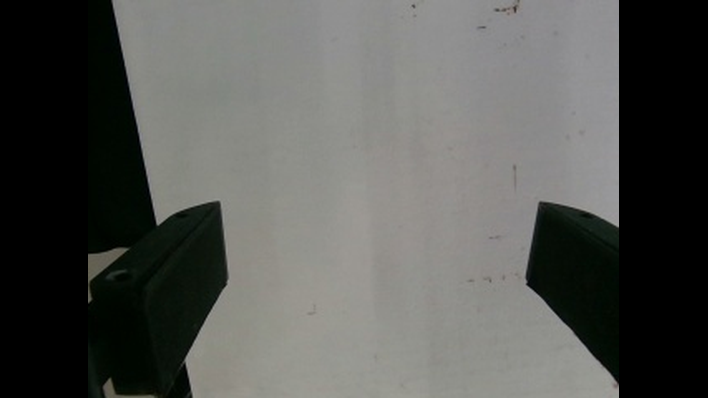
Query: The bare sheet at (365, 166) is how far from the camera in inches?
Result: That's 8.9 inches.
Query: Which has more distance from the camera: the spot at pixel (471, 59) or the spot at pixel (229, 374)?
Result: Probably the spot at pixel (229, 374).
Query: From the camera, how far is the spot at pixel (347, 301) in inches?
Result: Estimated at 9.5 inches.
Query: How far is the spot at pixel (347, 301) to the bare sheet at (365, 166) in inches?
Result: Approximately 3.6 inches.
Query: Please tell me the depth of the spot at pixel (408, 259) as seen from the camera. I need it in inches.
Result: That's 9.2 inches.
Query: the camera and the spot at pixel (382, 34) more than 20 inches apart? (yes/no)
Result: No.
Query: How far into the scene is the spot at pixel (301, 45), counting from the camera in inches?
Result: Depth: 8.6 inches.
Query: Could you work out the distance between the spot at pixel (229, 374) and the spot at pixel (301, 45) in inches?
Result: Looks like 9.0 inches.
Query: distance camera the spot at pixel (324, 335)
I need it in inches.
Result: Close to 9.7 inches.
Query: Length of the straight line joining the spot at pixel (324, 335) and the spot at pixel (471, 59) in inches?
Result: About 7.9 inches, straight-line.
